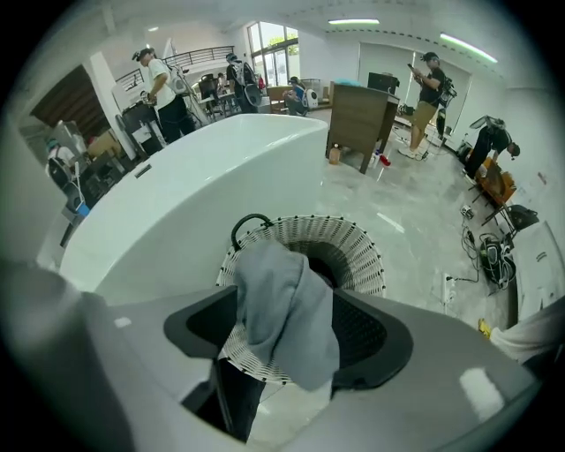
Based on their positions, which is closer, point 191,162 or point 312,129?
point 312,129

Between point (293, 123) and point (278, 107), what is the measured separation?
3.536 m

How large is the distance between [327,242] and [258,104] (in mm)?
2988

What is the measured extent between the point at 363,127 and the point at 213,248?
1.334 meters

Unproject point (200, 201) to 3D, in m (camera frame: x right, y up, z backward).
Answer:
(-0.170, 0.044, -0.243)

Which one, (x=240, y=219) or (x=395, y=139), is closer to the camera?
(x=240, y=219)

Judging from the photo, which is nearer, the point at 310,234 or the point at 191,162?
the point at 310,234

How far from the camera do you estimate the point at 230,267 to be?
31.7cm

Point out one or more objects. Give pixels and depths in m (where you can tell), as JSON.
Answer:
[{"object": "black handle", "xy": [246, 222]}, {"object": "bathtub", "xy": [195, 177], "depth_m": 0.686}, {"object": "white woven basket", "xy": [358, 247], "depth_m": 0.372}, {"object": "grey cloth", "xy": [287, 309]}]

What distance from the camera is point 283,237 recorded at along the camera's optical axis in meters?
0.433

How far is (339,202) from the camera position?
3.187ft

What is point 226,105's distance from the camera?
6.983ft

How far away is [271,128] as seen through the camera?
620 mm

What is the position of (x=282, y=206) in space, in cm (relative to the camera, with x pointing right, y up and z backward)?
(-0.6, 6.4, -48.1)

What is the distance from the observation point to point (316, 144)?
0.435 m

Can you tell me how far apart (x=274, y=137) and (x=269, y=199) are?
0.448m

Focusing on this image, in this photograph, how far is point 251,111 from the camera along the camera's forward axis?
2146mm

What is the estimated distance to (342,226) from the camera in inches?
15.18
